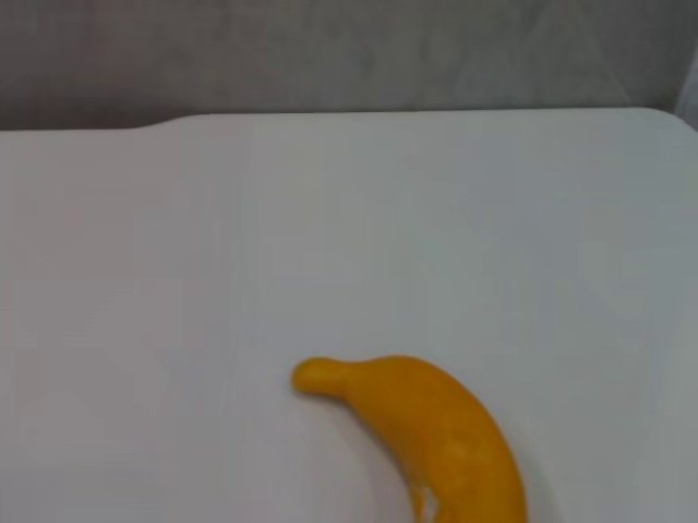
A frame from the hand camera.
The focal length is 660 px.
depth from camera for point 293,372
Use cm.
~29.6 centimetres

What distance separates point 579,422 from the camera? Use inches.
~11.5 inches

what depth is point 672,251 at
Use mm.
~399 millimetres

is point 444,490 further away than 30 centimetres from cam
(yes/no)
no

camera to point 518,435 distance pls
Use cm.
~28.4 centimetres

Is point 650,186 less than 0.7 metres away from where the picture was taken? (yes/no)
yes

